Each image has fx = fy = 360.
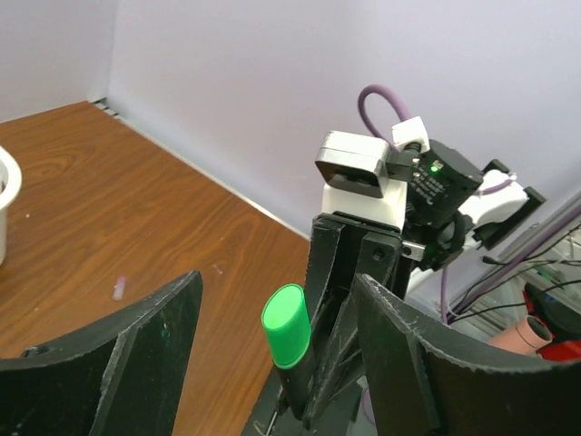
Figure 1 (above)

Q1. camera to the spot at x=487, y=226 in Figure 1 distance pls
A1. about 52.8 cm

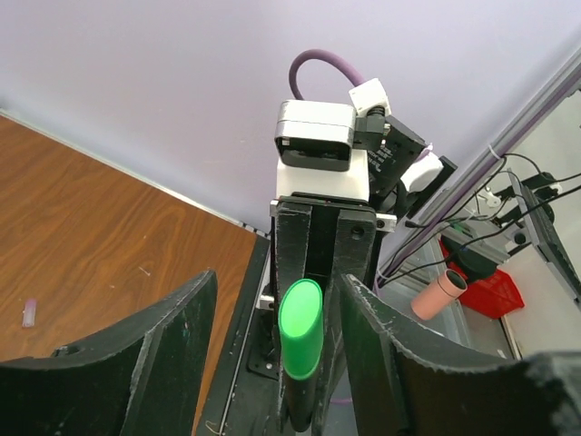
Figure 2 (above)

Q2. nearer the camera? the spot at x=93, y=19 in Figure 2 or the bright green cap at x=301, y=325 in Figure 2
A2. the bright green cap at x=301, y=325 in Figure 2

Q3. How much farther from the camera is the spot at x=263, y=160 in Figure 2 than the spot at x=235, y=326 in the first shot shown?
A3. 18.7 cm

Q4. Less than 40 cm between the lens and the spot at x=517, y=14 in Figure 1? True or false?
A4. false

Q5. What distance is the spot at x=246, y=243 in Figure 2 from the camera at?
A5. about 80.3 cm

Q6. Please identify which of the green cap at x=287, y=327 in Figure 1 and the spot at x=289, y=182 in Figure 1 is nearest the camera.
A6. the green cap at x=287, y=327 in Figure 1

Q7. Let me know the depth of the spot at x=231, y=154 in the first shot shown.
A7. about 88.8 cm

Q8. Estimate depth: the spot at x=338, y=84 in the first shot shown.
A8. about 71.1 cm

